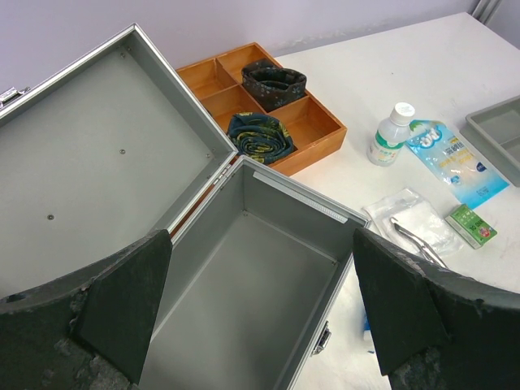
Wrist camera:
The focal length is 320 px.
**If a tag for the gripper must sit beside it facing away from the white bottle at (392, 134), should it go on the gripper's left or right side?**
left

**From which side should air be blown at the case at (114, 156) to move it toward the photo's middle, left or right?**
left

